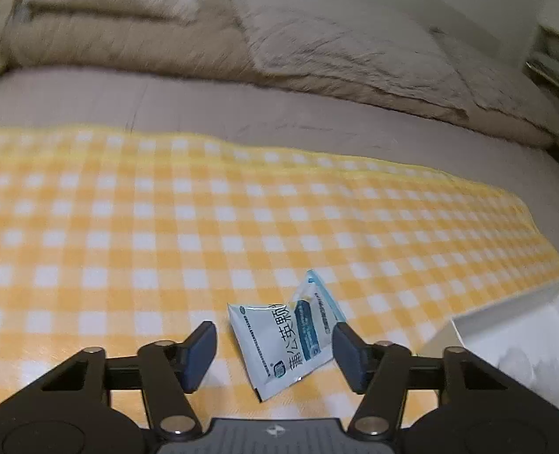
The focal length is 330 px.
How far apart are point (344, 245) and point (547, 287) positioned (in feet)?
0.886

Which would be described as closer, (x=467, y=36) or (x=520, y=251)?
(x=520, y=251)

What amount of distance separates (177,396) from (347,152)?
0.460 metres

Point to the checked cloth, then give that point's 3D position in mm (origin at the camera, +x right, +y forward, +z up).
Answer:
(144, 217), at (-115, 263, 9)

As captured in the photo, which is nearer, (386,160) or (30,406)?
(30,406)

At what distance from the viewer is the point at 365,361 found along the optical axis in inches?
3.97

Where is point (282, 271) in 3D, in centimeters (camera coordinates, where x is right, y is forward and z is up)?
(0.2, 27.3, -3.7)

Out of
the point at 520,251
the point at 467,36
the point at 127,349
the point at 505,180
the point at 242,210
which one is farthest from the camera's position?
the point at 467,36

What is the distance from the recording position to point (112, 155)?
30.9 cm

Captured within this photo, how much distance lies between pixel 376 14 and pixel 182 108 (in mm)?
724

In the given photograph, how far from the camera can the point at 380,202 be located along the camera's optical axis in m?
0.400

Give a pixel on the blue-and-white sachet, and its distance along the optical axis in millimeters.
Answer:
(289, 332), 205 millimeters

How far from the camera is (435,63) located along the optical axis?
80.3cm

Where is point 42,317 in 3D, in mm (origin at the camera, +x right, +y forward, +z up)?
(-151, 163, -55)

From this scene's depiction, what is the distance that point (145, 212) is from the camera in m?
0.269

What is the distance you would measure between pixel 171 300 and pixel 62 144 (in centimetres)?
23.3

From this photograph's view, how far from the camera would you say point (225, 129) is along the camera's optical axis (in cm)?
43.9

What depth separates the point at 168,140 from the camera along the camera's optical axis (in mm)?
359

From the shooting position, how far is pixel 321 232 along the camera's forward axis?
12.85 inches
